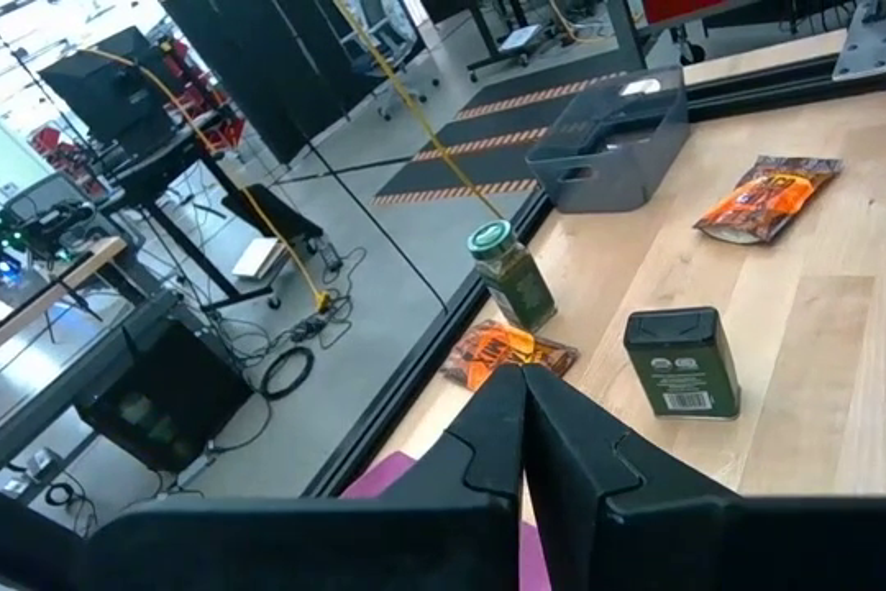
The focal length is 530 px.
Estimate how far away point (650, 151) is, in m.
0.592
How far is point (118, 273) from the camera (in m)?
2.634
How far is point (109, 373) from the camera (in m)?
2.129
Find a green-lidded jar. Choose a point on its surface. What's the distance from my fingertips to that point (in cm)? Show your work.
Where the fingertips would meet: pixel (513, 393), depth ≈ 11.0 cm
Green-lidded jar: pixel (504, 263), depth ≈ 48.7 cm
Forward = object depth - fingertip depth = 48.7 - 11.0 = 37.7 cm
Right of the fingertips ≈ 2.7 cm
Down from the fingertips ≈ -5.3 cm
Distance = √(forward² + right² + down²) = √(37.7² + 2.7² + (-5.3)²) = 38.2 cm
